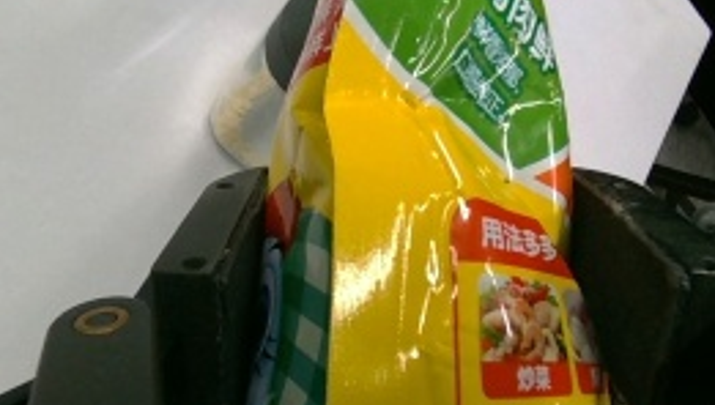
the packet at <434, 217> distance to camera - 7.7 centimeters
camera range to the spot at <28, 346> - 19.6 centimeters
the spot at <535, 264> distance to camera - 8.1 centimeters
